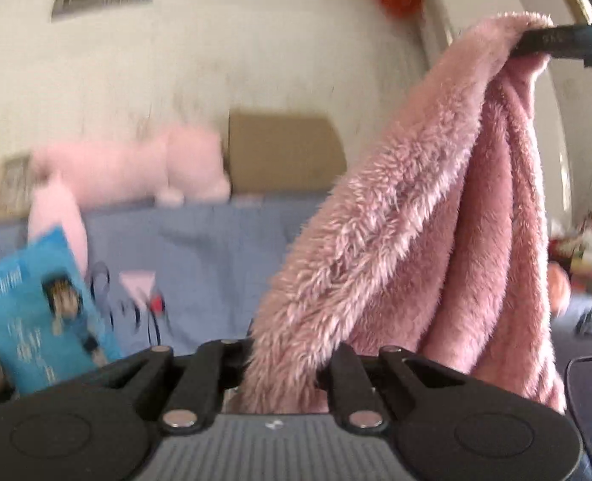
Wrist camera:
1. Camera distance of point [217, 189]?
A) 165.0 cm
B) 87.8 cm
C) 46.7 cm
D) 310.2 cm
B
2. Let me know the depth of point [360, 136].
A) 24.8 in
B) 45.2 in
B
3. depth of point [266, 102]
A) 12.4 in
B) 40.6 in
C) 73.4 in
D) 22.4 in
B
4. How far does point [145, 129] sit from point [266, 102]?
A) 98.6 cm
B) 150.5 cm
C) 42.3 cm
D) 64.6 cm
C
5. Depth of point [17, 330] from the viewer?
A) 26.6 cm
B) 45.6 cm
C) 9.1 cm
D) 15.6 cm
B
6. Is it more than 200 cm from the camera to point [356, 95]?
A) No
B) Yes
A
